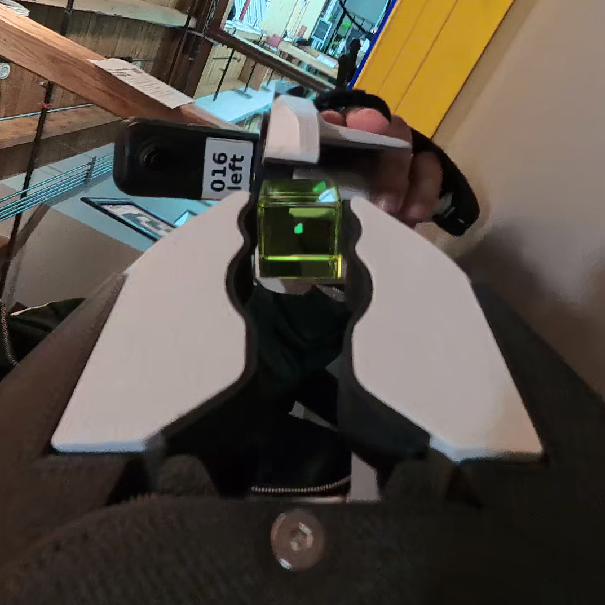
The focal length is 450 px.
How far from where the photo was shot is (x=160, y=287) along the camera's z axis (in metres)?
0.093

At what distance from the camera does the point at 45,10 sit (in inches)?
127.26

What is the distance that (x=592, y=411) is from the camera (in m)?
0.074

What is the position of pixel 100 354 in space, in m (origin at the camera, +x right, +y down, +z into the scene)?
(-0.034, 0.007, 0.079)

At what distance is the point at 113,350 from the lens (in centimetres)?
8.0

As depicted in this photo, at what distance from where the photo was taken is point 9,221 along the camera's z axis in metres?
4.421

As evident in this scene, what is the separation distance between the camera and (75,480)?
0.211 feet

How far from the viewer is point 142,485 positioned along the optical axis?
0.070 m

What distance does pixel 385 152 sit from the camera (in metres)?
0.216

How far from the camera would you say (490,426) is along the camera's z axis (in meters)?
0.072

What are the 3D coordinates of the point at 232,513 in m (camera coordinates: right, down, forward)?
(-0.008, 0.023, 0.058)
